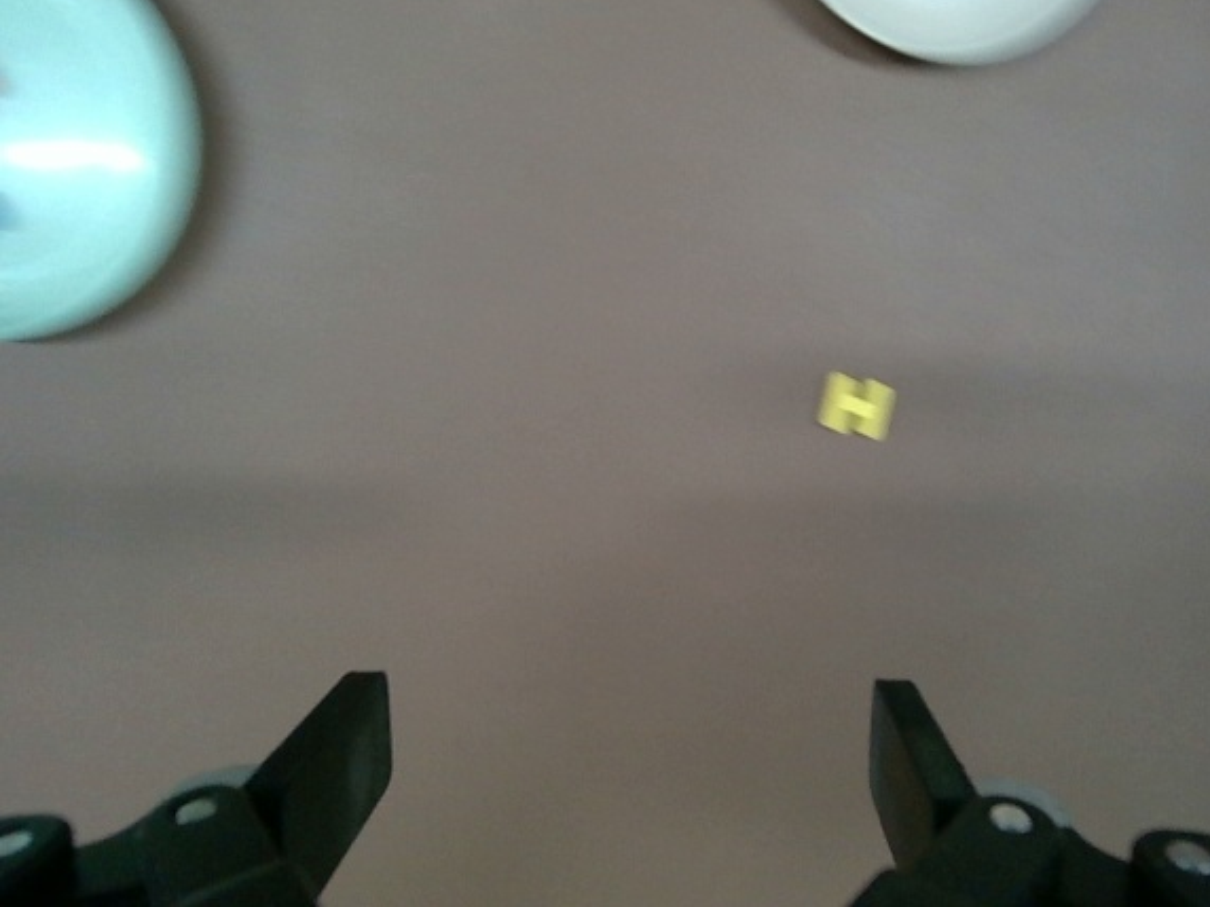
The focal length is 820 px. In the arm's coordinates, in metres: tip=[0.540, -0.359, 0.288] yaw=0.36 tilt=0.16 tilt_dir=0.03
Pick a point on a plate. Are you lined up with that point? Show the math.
Plate: at (100, 134)
Spot straight below the gripper: (586, 449)
Offset right in the image ≈ -0.226 m
Offset up in the image ≈ 0.165 m
Image right, in the arm's axes = (cos(yaw), sin(yaw)) = (cos(0.36), sin(0.36)) = (0.936, 0.352)
Image up, in the arm's axes = (-sin(yaw), cos(yaw)) = (-0.352, 0.936)
Move = offset right × image right + offset up × image up = -0.226 × (0.936, 0.352) + 0.165 × (-0.352, 0.936) = (-0.270, 0.075) m
Goal = tip + move = (0.540, -0.359) + (-0.270, 0.075) = (0.270, -0.284) m
Distance to move = √((-0.270)² + 0.075²) = 0.280 m
Lined up (within 0.02 m)? 0.280 ≥ 0.02, so no
